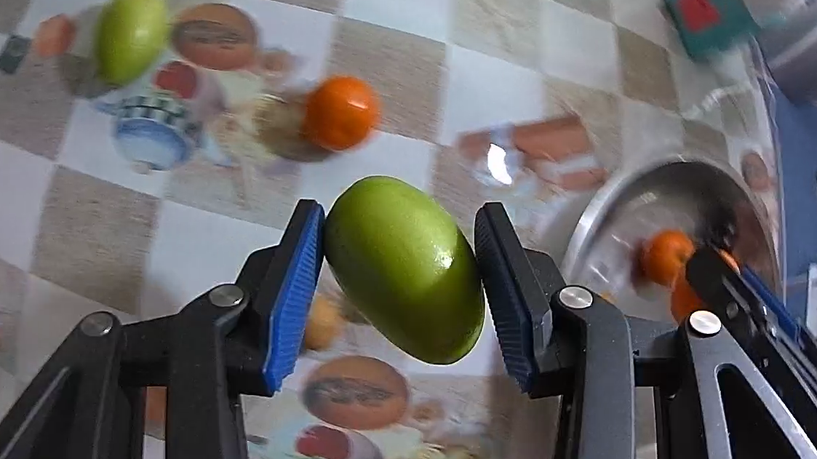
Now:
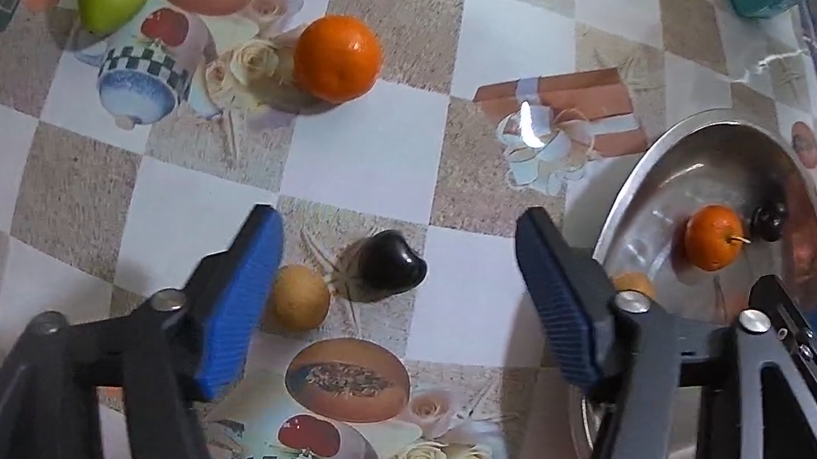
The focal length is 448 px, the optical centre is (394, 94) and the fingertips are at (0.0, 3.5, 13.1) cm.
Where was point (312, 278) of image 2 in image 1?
[324, 304]
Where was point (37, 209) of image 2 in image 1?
[57, 248]
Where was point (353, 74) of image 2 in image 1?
[354, 127]
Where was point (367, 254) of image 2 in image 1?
[370, 282]
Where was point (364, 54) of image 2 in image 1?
[363, 109]
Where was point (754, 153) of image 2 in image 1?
[705, 183]
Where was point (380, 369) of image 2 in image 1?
[383, 382]
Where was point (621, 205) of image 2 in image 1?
[582, 231]
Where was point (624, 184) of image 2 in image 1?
[584, 213]
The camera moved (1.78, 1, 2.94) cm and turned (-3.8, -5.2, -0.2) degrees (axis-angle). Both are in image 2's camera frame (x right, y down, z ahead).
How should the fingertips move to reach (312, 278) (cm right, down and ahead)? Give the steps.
In image 1: (324, 304)
Lens distortion: significant, but it mostly cancels in the depth
Without the rotation = (324, 304) rotated by (3.8, 5.2, 0.2) degrees = (366, 267)
Parallax in x = 366 − 312 = 54 px
Pixels from centre = 366 − 394 = -28 px
Depth = (focal length × move right − pixels from centre × move ahead) ÷ parallax = (448 × 1.78 − (-28) × 2.94) ÷ 54 = (797.44 − (-82.32)) ÷ 54 = 879.76 ÷ 54 = 16.3 cm
Right of the camera ≈ -3.2 cm
Down from the camera ≈ 7.2 cm
From the fingertips = (right, down, depth) − fingertips = (-3.2, 7.2, 16.3) − (0.0, 3.5, 13.1) = (-3.2, 3.7, 3.2) cm
Between the fingers? no
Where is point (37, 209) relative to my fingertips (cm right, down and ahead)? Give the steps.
In image 1: (57, 248)
Lens distortion: too large to triangulate
Depth by eye ≈ 15.9 cm
Right of the camera ≈ -17.2 cm
Down from the camera ≈ 5.5 cm
From the fingertips = (right, down, depth) − fingertips = (-17.2, 5.5, 15.9) − (0.0, 3.5, 13.1) = (-17.2, 2.0, 2.8) cm
Between the fingers? no
